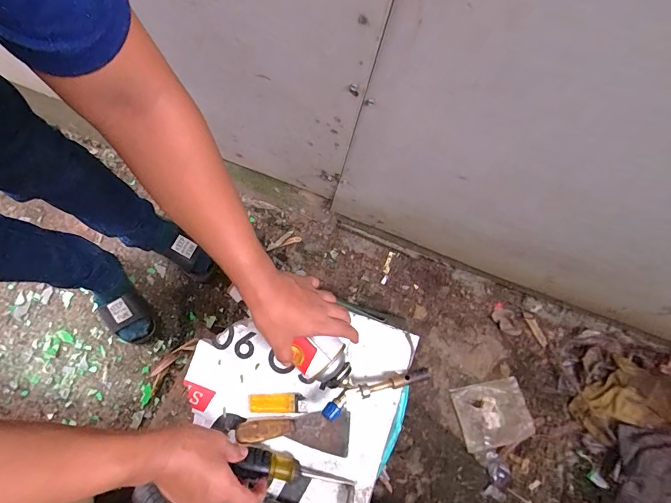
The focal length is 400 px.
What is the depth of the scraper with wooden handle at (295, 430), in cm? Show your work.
Endpoints: (235, 429), (349, 434)
Real size ≈ 15.3 cm
Size in pixels = √((349 - 235)² + (434 - 429)²) = 114 px
Distance = focal length · real size / size in pixels = 400 · 15.3 / 114 = 53.7 cm
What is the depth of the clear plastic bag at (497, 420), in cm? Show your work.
Endpoints: (459, 423), (527, 407)
Real size ≈ 16.6 cm
Size in pixels = √((527 - 459)² + (423 - 407)²) = 70 px
Distance = focal length · real size / size in pixels = 400 · 16.6 / 70 = 94.9 cm
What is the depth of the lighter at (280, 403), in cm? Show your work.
Endpoints: (248, 404), (306, 402)
Real size ≈ 7.9 cm
Size in pixels = √((306 - 248)² + (404 - 402)²) = 58 px
Distance = focal length · real size / size in pixels = 400 · 7.9 / 58 = 54.5 cm
